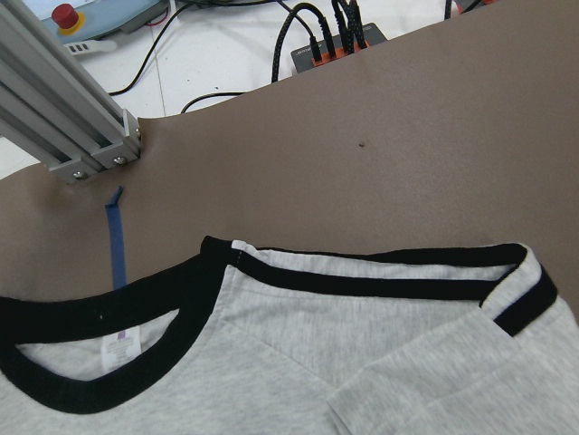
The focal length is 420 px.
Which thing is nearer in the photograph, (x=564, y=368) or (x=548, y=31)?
(x=564, y=368)

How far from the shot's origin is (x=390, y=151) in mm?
283

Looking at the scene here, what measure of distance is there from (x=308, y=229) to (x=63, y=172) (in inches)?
7.36

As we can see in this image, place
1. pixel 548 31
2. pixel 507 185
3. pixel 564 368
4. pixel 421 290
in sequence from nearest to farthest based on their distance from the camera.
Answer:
pixel 564 368
pixel 421 290
pixel 507 185
pixel 548 31

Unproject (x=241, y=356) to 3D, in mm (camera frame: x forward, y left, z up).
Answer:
(247, 29, -83)

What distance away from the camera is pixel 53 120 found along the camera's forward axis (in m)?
0.27

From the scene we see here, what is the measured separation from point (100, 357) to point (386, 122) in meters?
0.24

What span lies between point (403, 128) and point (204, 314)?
0.18 metres

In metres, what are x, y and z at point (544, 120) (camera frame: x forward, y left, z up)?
(0.269, -0.163, 0.061)

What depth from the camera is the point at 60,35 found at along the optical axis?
519 millimetres

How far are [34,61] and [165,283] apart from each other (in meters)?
0.15

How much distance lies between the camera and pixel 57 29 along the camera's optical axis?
523 millimetres

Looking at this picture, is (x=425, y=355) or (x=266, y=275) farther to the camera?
(x=266, y=275)

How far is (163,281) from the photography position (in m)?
0.28

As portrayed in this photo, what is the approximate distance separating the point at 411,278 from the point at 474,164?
0.289 ft

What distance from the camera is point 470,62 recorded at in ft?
0.97

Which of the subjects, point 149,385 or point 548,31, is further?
point 548,31

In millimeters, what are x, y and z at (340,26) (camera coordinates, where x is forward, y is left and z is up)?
(395, -47, 179)

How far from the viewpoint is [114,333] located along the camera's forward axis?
27.0 centimetres

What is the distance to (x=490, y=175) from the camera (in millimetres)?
262

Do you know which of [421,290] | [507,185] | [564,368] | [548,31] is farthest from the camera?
[548,31]

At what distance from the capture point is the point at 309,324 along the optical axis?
0.801ft

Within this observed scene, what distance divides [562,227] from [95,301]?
0.29 metres
